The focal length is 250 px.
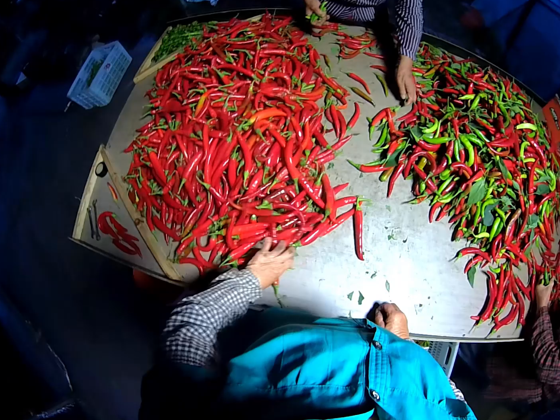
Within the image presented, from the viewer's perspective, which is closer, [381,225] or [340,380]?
[340,380]

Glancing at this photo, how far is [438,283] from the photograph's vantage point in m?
0.558

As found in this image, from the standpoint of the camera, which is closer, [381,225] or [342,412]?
[342,412]

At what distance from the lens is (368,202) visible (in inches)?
25.08

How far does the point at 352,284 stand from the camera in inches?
23.32

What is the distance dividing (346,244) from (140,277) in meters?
0.891

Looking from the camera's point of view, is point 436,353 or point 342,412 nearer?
point 342,412

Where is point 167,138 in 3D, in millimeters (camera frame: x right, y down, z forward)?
(-339, -222, 667)

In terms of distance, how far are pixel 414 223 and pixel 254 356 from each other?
22.15 inches

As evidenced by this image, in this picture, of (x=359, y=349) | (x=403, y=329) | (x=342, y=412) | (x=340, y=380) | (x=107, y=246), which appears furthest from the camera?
(x=107, y=246)

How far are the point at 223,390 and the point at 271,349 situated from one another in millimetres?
86

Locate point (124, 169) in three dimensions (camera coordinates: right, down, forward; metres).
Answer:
(-0.548, -0.151, 0.738)

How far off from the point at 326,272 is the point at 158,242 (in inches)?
19.35

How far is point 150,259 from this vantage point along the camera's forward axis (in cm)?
66.7

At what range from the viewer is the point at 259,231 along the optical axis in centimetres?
59.7

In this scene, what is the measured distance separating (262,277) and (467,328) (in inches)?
24.90

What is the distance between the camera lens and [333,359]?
222 mm

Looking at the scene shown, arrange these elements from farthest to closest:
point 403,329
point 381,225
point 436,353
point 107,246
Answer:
point 436,353
point 107,246
point 381,225
point 403,329

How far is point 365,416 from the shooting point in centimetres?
14.0

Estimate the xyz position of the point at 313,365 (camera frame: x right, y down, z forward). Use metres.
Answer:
(0.037, 0.159, 0.215)

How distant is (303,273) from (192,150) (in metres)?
0.450

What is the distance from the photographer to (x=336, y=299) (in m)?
0.589

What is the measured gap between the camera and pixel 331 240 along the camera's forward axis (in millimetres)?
628
